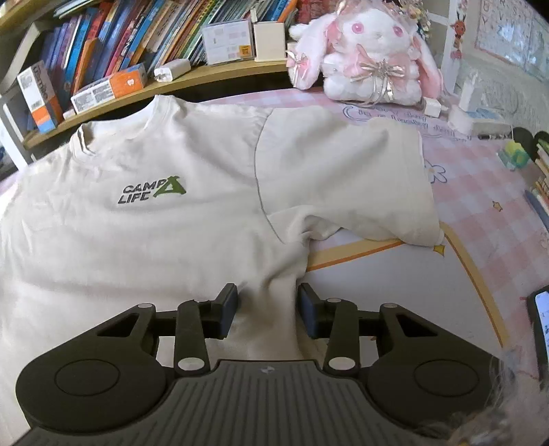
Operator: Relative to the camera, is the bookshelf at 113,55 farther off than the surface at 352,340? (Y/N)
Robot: Y
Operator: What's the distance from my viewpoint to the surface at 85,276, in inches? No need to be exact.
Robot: 7 in
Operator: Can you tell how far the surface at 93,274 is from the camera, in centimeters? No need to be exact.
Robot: 18 cm
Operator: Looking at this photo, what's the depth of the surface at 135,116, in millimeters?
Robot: 319 mm
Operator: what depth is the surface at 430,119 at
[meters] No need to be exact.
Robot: 0.30 m
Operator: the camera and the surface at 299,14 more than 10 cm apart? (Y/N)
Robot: Y
